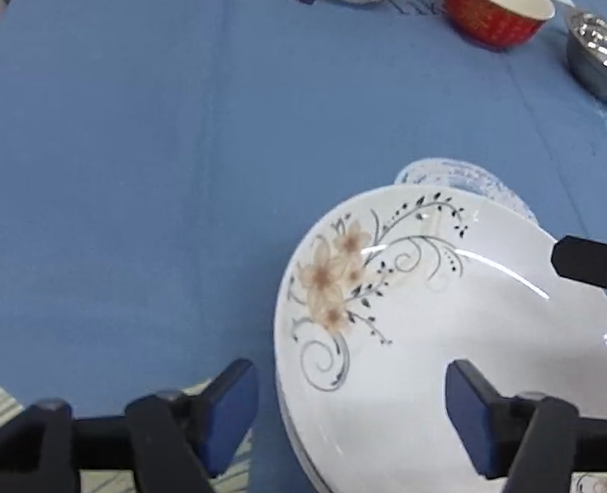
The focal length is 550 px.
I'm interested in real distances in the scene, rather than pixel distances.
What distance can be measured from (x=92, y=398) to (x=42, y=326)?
0.040 meters

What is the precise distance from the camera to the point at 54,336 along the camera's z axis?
219mm

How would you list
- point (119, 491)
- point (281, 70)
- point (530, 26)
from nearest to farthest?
point (119, 491)
point (281, 70)
point (530, 26)

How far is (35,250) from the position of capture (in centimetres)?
23.9

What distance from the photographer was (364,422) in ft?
0.707

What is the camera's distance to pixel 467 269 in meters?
0.263

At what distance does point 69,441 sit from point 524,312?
23.0 centimetres

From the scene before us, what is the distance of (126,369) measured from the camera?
8.62 inches

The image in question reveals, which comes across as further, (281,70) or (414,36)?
(414,36)

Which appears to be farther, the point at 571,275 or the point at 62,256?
the point at 62,256

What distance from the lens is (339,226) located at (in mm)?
230

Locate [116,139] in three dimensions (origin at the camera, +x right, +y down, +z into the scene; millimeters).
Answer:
(-105, -59, 290)

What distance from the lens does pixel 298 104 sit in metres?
0.343

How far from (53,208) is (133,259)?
2.05 inches

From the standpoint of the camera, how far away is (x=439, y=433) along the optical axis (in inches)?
8.60

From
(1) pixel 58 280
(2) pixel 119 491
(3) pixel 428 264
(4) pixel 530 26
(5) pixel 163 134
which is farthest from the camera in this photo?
(4) pixel 530 26

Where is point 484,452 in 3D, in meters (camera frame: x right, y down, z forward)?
(0.037, 0.043, 0.104)

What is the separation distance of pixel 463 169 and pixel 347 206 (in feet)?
0.475

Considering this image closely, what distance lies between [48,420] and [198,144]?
23.2 cm

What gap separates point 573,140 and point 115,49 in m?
0.357

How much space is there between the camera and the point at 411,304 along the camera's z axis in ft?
0.827

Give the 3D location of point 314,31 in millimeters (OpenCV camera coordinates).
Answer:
(6, -166, 403)
